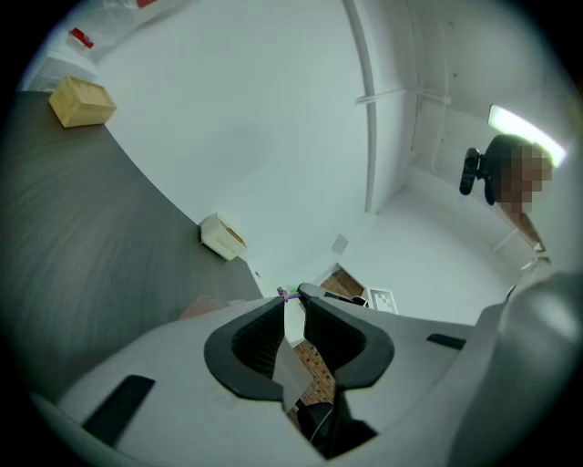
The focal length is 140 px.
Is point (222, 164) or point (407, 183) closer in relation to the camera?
point (222, 164)

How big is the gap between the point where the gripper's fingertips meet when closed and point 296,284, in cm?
141.8

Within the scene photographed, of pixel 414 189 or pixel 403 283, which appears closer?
pixel 403 283

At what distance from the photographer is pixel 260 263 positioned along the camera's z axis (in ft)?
3.296

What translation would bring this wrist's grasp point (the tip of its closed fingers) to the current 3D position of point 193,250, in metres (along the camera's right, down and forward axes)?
(-0.370, 0.016, 0.328)

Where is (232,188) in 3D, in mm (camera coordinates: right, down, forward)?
(-275, -199, 590)

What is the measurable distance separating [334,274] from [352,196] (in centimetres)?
92.8

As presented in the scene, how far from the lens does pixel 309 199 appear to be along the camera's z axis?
0.910 meters

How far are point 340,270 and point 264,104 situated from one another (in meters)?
1.671

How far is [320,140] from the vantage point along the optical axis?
2.247 feet

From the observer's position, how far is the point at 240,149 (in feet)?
1.669

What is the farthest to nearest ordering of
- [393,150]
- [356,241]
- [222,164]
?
[356,241], [393,150], [222,164]

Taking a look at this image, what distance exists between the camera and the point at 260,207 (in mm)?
736

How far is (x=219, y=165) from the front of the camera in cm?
50.3

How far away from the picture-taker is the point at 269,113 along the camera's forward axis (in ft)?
1.564

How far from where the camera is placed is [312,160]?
0.746 meters

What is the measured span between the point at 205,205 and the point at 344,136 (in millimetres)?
912

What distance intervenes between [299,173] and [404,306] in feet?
5.039

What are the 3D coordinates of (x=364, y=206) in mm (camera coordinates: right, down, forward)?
(849, -291, 1488)

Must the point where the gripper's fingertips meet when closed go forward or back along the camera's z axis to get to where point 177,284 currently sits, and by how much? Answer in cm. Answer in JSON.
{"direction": "forward", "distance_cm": 16.3}

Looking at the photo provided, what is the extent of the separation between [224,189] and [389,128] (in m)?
1.376

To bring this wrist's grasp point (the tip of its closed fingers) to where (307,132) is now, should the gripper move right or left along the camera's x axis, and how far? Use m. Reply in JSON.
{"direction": "right", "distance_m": 0.070}

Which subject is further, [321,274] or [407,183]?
[407,183]

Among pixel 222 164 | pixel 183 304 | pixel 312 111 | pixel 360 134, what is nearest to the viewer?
pixel 183 304

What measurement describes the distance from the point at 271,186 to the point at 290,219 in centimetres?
28.7

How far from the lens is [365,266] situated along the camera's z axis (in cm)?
139.8

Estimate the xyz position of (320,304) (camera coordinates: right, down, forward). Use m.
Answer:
(0.021, 0.055, 0.095)
